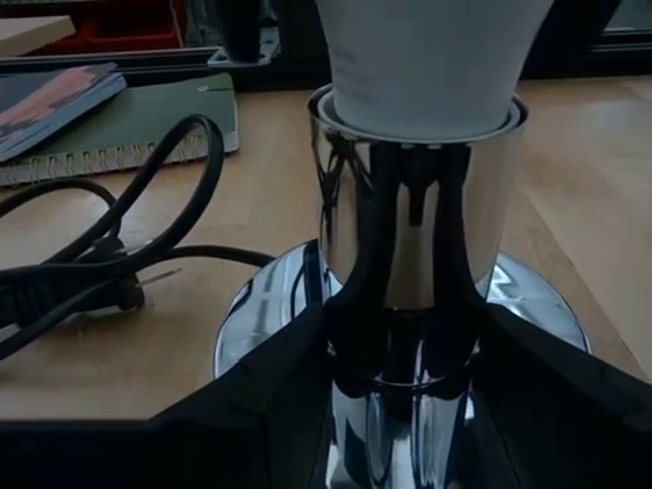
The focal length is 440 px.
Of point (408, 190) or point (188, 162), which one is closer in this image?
point (408, 190)

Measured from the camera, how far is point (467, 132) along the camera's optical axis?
7.4cm

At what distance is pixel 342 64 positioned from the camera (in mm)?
74

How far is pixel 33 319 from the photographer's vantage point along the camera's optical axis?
0.577 feet

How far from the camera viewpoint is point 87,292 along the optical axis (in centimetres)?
17.4

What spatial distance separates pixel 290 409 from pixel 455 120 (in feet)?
0.179

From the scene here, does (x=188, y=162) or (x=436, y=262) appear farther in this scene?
(x=188, y=162)

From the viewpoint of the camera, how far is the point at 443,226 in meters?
0.079

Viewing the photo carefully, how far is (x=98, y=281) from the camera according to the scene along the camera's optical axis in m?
0.172

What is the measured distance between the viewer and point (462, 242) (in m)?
0.082

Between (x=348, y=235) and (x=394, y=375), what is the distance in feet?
0.112

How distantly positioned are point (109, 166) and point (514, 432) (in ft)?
1.016

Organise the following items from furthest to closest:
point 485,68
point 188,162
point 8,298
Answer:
point 188,162 > point 8,298 > point 485,68

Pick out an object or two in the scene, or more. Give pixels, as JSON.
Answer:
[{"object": "black cord", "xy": [60, 272]}]

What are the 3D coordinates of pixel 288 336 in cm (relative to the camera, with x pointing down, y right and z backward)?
(1.8, -0.7, -8.6)

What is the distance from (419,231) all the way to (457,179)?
12 millimetres

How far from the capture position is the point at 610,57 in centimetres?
39.6

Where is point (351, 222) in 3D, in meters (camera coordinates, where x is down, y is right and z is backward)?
(-0.004, 0.005, -0.084)
